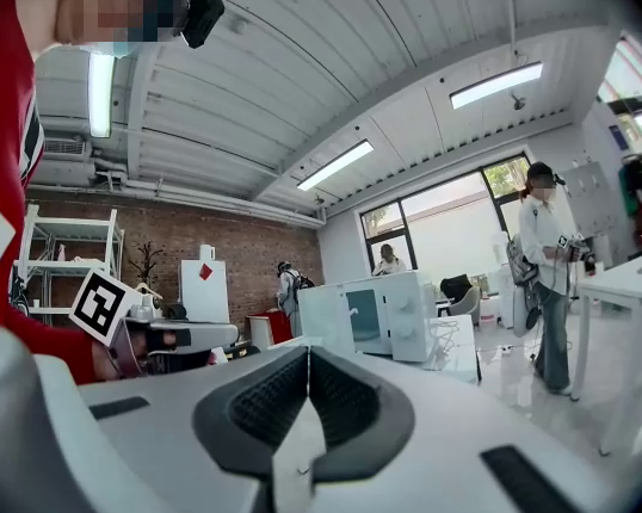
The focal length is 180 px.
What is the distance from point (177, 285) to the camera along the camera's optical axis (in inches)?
78.01

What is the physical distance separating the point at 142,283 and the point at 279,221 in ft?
8.52

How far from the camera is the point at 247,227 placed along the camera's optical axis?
119.55 inches

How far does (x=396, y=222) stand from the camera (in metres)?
3.46

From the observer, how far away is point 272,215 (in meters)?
3.26

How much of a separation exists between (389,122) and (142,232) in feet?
11.58

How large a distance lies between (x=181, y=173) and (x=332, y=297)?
2824 mm

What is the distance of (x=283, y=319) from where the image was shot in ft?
8.13

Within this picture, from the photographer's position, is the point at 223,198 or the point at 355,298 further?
the point at 223,198

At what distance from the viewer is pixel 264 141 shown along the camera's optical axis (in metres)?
1.96

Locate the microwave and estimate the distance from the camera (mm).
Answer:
(386, 310), 476 mm

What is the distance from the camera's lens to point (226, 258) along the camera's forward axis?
261.5cm

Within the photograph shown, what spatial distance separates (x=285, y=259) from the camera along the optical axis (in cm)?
352.4

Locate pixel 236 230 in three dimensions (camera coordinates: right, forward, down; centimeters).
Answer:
(-142.7, 285.7, -44.1)

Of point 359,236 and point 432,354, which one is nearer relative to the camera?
point 432,354

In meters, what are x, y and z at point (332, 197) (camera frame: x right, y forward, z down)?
(0.245, 3.688, -1.242)

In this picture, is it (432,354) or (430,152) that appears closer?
(432,354)

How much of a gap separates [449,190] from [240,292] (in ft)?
13.25
